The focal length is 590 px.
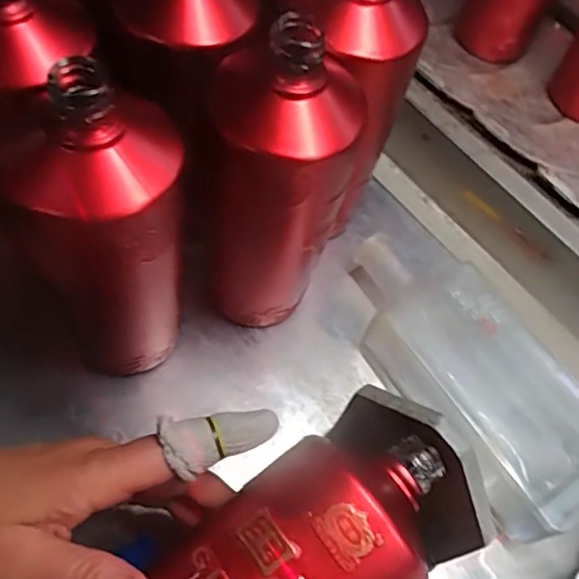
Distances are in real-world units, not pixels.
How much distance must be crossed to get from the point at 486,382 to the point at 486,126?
0.263 meters

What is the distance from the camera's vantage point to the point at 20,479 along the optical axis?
25.1 cm

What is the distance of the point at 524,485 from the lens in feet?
1.183

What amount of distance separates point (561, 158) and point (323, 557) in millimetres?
436

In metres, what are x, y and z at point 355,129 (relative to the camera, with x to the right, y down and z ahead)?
(0.032, -0.079, 0.299)

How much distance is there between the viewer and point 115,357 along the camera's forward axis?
379 millimetres

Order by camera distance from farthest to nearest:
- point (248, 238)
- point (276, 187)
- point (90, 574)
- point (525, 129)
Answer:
point (525, 129) → point (248, 238) → point (276, 187) → point (90, 574)

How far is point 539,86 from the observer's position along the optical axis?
0.601 meters

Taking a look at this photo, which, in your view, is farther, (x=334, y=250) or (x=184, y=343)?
(x=334, y=250)

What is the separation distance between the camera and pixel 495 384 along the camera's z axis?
0.387 m

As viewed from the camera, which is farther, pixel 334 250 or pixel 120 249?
pixel 334 250

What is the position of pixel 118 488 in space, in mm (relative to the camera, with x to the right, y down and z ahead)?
(-75, 87, 254)

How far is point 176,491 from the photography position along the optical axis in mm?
284

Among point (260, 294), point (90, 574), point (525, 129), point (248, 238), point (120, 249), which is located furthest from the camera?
point (525, 129)

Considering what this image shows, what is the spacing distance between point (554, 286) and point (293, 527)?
0.370 meters

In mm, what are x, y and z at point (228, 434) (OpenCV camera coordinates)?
(-28, 66, 268)

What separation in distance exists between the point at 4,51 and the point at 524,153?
1.363 ft

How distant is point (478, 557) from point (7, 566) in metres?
0.279

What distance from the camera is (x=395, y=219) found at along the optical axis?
0.500 meters

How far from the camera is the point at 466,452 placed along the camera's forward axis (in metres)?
0.272

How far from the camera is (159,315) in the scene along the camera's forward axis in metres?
0.347

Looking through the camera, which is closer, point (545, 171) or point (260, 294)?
point (260, 294)

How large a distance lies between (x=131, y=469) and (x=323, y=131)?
182 millimetres
